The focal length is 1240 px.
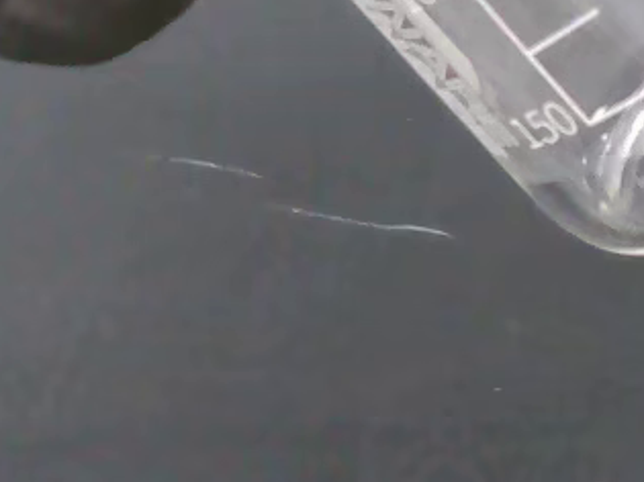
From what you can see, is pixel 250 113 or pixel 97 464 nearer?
pixel 97 464

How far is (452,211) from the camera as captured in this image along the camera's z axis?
0.405 meters

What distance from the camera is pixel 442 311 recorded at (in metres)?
0.370

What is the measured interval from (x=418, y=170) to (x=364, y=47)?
0.294 ft

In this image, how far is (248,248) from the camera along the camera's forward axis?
16.37 inches

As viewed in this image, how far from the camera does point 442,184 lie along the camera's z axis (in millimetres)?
417

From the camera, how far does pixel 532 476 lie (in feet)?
1.034

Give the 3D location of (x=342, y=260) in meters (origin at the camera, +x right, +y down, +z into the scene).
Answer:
(0.007, 0.006, 0.399)

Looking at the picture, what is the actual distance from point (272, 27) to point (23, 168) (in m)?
0.120

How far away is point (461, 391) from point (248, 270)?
3.70 inches

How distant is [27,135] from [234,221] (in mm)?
120

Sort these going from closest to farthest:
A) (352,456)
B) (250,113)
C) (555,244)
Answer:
(352,456)
(555,244)
(250,113)

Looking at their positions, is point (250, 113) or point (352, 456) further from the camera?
point (250, 113)

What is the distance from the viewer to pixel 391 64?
48.3cm

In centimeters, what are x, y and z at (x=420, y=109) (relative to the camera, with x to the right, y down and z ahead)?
(3.6, -4.8, 45.5)

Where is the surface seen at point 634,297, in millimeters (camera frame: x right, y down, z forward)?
(90, 16, 356)

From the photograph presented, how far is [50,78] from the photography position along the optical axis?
1.755 feet

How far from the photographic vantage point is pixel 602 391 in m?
0.332

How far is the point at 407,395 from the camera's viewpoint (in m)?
0.347

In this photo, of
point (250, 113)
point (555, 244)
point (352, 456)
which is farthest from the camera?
point (250, 113)

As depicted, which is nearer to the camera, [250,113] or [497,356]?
[497,356]

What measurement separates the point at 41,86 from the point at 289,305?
198 millimetres

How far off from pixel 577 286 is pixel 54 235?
0.620 ft
